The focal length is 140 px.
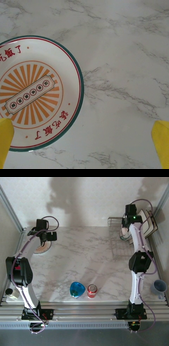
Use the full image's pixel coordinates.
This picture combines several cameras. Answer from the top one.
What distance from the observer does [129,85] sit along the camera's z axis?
263 millimetres

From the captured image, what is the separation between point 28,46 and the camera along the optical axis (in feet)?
0.843

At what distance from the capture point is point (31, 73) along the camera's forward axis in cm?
25.6

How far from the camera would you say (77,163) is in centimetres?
23.6

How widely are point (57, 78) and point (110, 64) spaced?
0.108m

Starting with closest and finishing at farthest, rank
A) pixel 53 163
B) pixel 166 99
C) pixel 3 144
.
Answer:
pixel 3 144 → pixel 53 163 → pixel 166 99

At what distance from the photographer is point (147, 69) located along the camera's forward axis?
26.9 cm

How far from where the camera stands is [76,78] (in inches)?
9.52

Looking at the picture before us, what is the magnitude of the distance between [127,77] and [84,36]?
121 millimetres

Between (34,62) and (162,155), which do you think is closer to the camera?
(162,155)

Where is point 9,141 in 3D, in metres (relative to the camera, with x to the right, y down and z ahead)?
(-0.051, 0.039, 0.092)

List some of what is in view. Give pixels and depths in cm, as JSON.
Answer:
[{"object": "table", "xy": [138, 53], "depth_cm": 27.6}, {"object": "flat plate", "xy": [27, 93], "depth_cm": 24.9}]

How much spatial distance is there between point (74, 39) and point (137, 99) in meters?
0.172

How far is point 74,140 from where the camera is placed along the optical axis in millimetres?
244

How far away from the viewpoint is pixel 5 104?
0.800 feet

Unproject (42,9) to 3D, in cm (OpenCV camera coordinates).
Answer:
(-9.2, -16.5, 29.7)

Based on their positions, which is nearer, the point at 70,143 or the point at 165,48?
the point at 70,143

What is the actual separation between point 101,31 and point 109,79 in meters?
0.102
